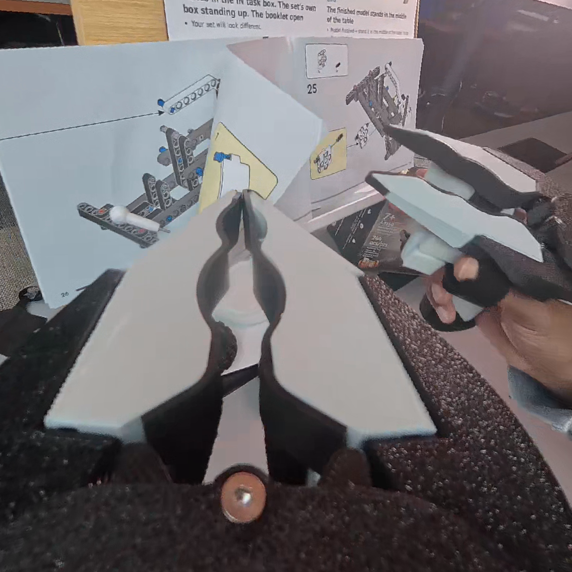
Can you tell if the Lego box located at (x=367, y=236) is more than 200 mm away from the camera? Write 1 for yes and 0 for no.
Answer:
1
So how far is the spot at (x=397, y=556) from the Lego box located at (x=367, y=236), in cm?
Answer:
Roughly 49 cm.
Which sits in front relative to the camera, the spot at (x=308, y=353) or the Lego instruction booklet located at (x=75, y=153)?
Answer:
The spot at (x=308, y=353).
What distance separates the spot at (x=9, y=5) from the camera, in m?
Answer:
Roughly 1.00 m.
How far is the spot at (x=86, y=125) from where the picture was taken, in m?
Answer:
Roughly 0.18 m.
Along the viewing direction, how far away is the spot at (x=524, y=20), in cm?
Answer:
Roughly 355 cm.
